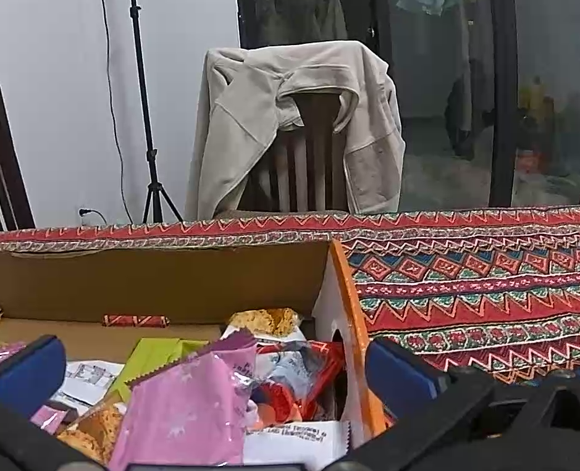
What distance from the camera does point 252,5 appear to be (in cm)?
171.4

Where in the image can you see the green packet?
[154, 357]

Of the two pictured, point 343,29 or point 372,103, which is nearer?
point 372,103

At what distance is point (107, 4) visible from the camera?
1.437m

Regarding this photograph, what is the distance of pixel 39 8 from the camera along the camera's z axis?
44.18 inches

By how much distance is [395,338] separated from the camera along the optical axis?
1.104 ft

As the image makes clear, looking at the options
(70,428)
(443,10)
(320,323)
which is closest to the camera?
(70,428)

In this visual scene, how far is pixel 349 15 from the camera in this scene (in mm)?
1847

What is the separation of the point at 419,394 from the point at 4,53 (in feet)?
4.179

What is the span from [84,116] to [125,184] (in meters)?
0.351

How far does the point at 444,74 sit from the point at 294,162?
4.473ft

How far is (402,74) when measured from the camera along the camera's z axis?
2174 millimetres

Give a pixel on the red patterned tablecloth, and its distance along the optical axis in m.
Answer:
(525, 311), 0.355 m

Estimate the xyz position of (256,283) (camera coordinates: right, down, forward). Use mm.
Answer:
(-25, 36, 346)

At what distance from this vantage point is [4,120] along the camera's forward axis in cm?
95.1

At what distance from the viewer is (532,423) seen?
6.9 cm

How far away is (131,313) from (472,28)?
7.212 feet

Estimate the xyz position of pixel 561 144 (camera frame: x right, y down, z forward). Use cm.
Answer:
(138.2, -44.0, 198.8)

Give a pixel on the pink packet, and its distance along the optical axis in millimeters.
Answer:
(191, 410), 170 millimeters

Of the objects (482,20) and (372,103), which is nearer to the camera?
(372,103)
